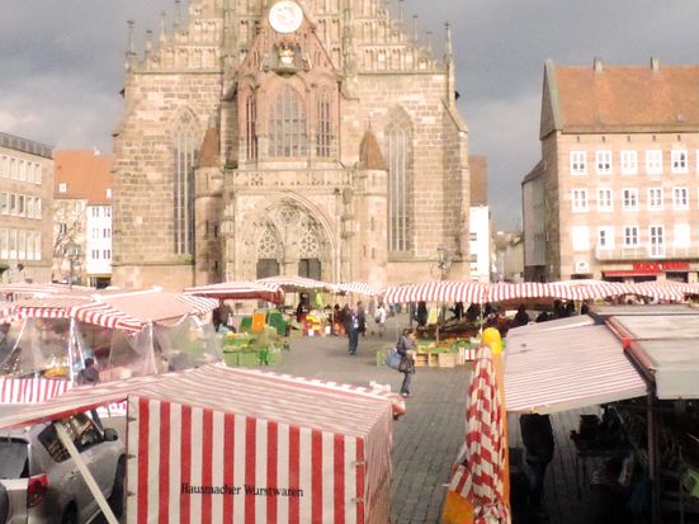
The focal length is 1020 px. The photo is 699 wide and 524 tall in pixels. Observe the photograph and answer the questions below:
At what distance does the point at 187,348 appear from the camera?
24.1 m

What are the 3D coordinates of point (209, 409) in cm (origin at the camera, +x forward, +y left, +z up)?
(697, 93, -98)

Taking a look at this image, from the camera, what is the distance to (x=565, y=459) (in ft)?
50.2

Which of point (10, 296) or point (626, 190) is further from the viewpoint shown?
point (626, 190)

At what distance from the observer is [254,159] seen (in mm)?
49316

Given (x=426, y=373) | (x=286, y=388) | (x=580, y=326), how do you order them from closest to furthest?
(x=286, y=388), (x=580, y=326), (x=426, y=373)

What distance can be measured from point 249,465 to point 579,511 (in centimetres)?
612

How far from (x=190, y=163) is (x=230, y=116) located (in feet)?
10.9

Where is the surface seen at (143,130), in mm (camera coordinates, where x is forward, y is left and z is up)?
(52231, 10486, 6802)

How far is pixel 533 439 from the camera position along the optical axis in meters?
12.4

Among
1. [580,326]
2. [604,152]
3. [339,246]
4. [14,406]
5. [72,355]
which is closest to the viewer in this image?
[14,406]

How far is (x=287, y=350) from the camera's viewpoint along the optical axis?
103 feet

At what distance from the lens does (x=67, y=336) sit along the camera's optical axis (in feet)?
69.8

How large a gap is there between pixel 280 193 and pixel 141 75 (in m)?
10.4

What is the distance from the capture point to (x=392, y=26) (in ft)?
173

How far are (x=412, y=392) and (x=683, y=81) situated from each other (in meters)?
42.5

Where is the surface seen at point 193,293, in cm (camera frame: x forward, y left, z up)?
(2926, 441, -86)

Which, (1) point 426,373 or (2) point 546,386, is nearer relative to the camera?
(2) point 546,386

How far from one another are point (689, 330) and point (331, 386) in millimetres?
4028

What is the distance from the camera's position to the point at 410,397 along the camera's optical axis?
71.9 feet

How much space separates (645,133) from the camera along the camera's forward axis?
2240 inches

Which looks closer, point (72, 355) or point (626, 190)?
point (72, 355)

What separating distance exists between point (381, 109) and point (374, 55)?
2.94 meters
